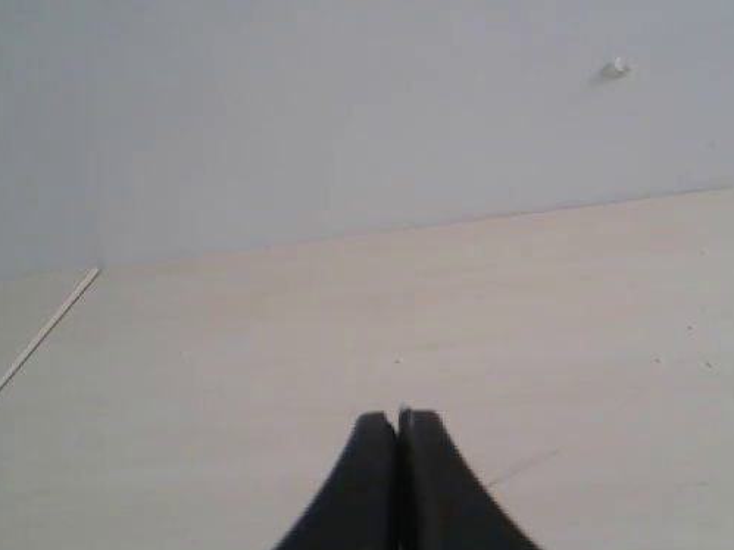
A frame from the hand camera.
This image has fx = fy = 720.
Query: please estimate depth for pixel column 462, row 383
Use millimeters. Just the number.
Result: 480
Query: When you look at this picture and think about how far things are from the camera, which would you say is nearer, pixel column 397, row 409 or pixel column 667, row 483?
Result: pixel column 667, row 483
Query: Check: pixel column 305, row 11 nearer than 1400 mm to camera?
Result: Yes.
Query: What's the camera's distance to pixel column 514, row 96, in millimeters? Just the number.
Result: 635
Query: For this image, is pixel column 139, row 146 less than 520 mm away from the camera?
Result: No.
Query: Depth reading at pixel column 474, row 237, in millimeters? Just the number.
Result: 674
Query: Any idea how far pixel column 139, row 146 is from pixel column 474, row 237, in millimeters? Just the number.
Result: 318
